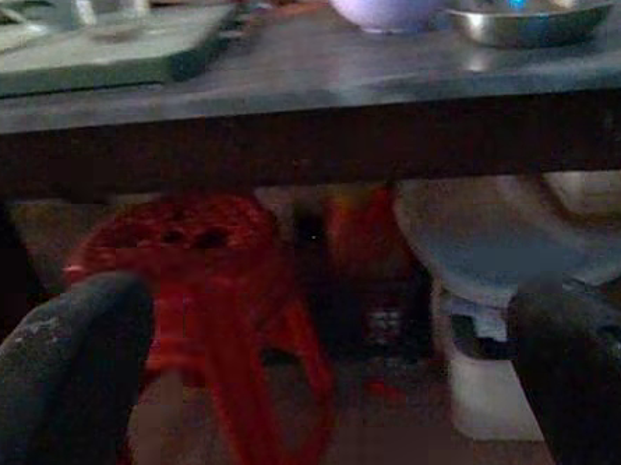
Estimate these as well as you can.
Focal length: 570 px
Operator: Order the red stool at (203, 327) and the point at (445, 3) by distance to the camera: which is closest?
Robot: the point at (445, 3)
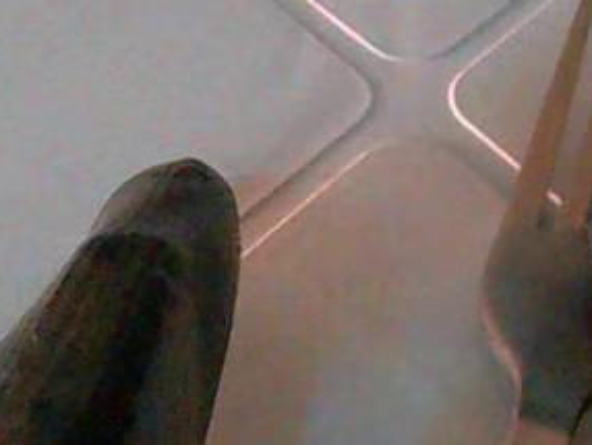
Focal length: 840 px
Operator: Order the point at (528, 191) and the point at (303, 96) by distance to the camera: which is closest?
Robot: the point at (528, 191)
